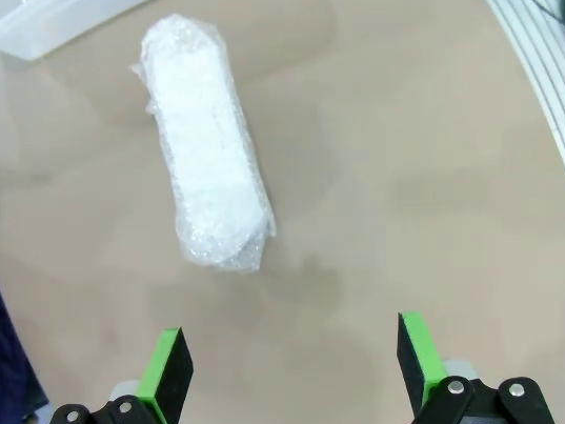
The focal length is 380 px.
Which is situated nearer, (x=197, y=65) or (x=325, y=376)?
(x=197, y=65)

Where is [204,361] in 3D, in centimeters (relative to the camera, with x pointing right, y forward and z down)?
(-6.9, 31.6, 13.1)

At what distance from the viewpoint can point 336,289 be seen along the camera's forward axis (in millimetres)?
319

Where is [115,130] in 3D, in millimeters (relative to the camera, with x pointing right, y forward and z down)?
(-152, 321, -74)

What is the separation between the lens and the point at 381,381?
0.317m

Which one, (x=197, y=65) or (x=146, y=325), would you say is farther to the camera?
(x=146, y=325)

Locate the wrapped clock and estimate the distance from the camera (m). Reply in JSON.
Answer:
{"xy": [205, 142], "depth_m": 0.243}

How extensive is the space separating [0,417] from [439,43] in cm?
68.6

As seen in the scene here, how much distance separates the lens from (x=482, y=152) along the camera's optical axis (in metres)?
0.324

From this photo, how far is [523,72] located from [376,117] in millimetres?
182

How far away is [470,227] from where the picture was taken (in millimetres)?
322

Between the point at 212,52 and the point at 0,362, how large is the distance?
0.453 meters

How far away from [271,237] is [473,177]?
193 millimetres

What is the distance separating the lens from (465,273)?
32.0cm

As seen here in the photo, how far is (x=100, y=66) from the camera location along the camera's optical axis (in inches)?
12.72

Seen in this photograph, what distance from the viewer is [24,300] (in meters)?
0.315

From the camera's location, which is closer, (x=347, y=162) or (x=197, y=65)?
(x=197, y=65)

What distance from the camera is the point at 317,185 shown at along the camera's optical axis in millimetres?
322
